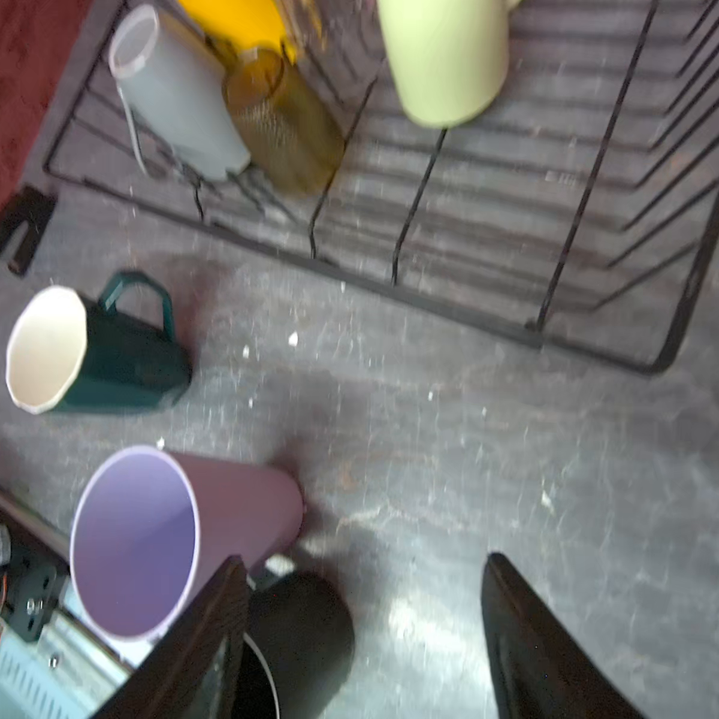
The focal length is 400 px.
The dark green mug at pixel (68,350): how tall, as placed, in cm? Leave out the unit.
11.3

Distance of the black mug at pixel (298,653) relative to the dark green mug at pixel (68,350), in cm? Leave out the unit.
27.1

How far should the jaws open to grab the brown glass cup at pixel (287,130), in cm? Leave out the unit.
6.0

